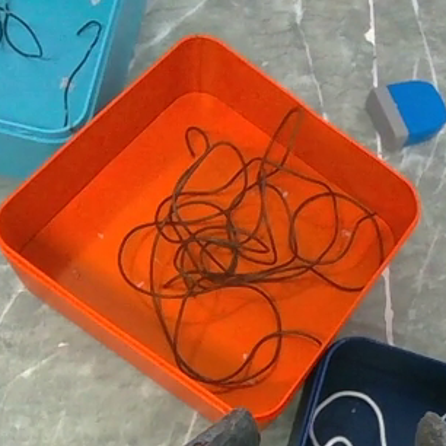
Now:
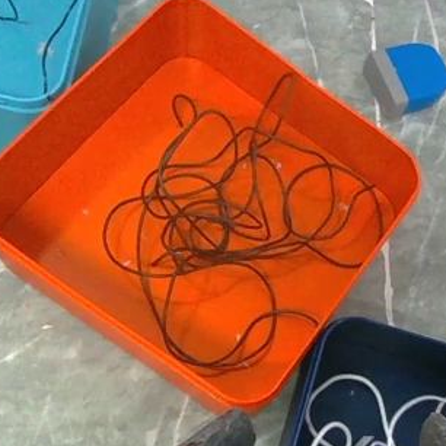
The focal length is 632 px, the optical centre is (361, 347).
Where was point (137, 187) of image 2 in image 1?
[151, 213]
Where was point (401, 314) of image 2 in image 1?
[401, 335]
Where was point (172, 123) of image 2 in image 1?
[185, 153]
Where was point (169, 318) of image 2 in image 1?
[180, 337]
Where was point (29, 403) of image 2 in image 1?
[44, 417]
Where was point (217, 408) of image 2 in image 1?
[223, 416]
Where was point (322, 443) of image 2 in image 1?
out of view
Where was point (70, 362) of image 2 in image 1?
[84, 378]
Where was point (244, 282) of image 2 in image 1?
[251, 303]
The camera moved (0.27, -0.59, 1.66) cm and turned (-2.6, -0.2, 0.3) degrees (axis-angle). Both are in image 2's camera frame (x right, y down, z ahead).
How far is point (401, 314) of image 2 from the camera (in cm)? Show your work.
In image 1: (401, 335)
Lens distortion: small
With the camera's turn undone = (401, 335) rotated by (2.6, 0.2, -0.3) degrees = (403, 306)
Shift in y = 306 - 314 = -8 px, too small to triangulate
Estimated depth ≈ 41.1 cm
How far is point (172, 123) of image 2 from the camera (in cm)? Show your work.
In image 1: (185, 153)
Lens distortion: small
With the camera's turn undone = (185, 153) rotated by (2.6, 0.2, -0.3) degrees = (184, 122)
Shift in x = 184 - 172 = 12 px
Pixels from centre = 184 - 361 = -177 px
Depth = (focal length * move right - pixels from centre * move ahead) / shift = (632 * 0.27 - (-177) * 1.66) / 12 = (170.64 - (-293.82)) / 12 = 464.46 / 12 = 38.7 cm
